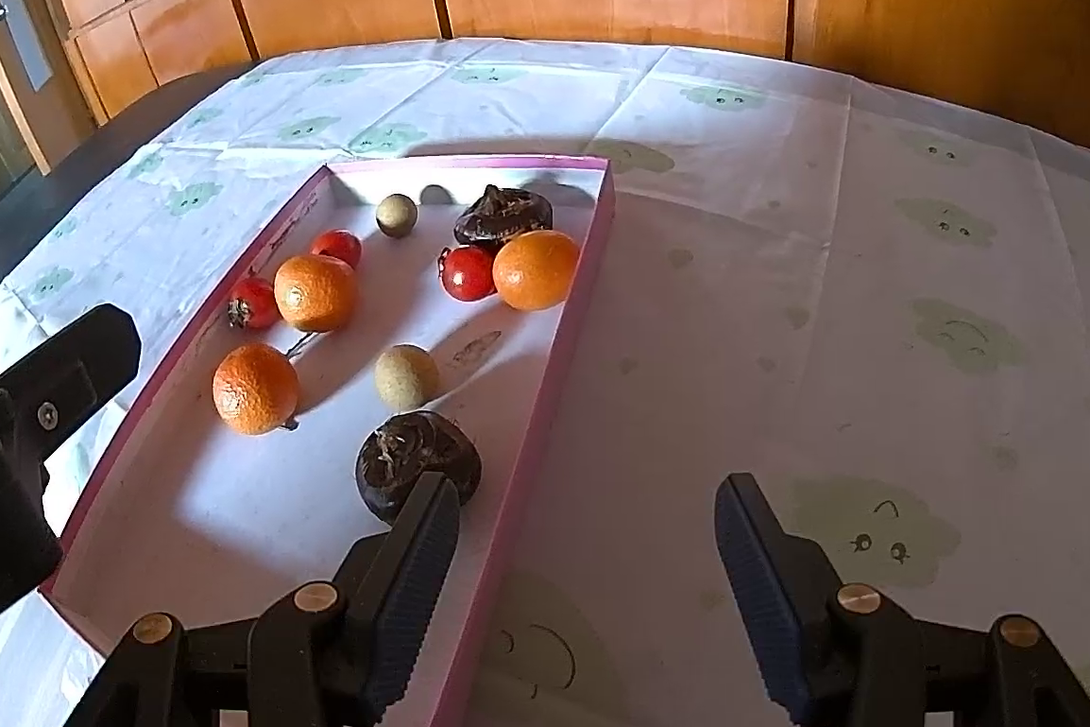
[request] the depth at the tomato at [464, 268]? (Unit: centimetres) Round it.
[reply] Roughly 26 centimetres
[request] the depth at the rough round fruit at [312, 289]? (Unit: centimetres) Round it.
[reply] Roughly 24 centimetres
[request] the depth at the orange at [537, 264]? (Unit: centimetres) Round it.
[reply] Roughly 24 centimetres
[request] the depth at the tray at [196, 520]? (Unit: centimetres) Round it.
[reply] Roughly 20 centimetres
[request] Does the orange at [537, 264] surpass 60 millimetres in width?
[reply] No
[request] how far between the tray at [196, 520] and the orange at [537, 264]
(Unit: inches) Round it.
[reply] Roughly 7 inches
